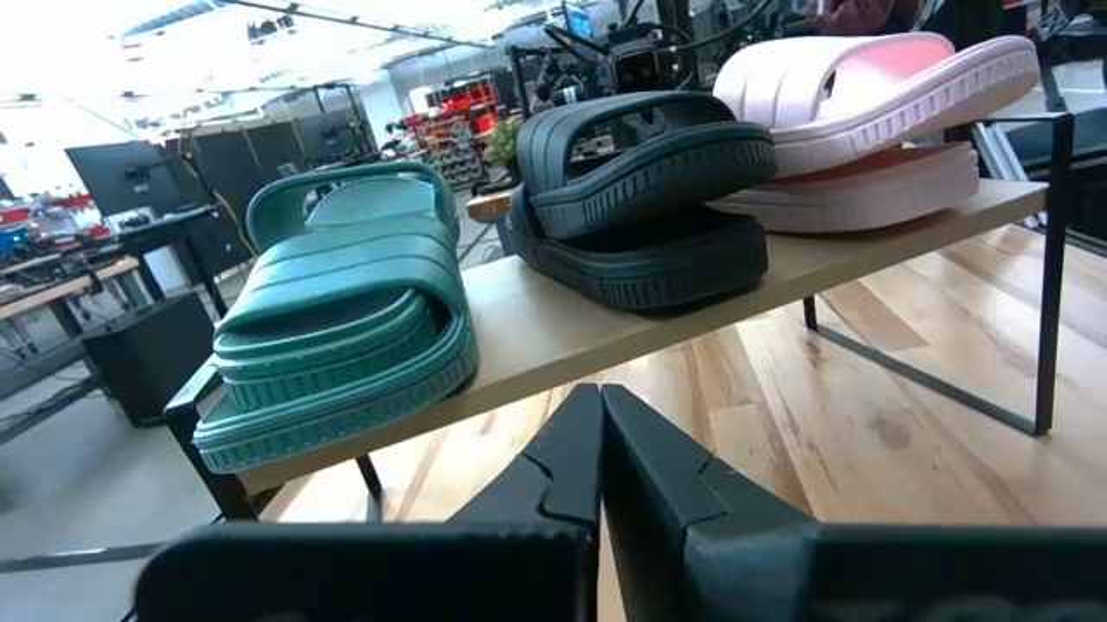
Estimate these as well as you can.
gripper aperture needed for the green slide at (x=343, y=334)?

3.8 in

Is the green slide at (x=343, y=334) or is the strap at (x=770, y=83) the farther one from the camera?

the strap

